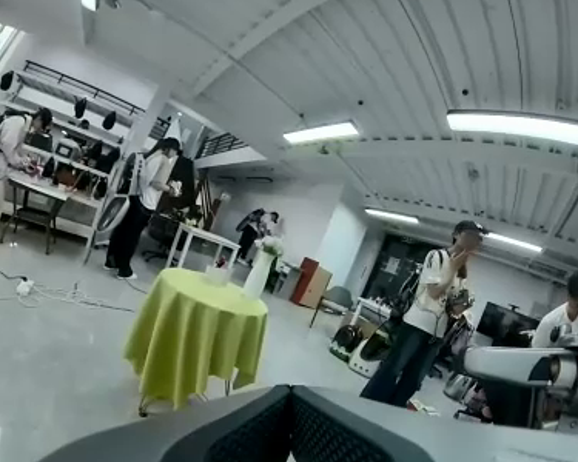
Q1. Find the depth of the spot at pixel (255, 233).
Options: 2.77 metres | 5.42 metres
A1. 5.42 metres

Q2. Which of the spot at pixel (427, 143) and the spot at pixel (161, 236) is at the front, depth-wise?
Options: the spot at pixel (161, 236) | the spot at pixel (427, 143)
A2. the spot at pixel (427, 143)

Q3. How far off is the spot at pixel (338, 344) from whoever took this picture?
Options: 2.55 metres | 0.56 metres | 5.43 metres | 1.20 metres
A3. 2.55 metres

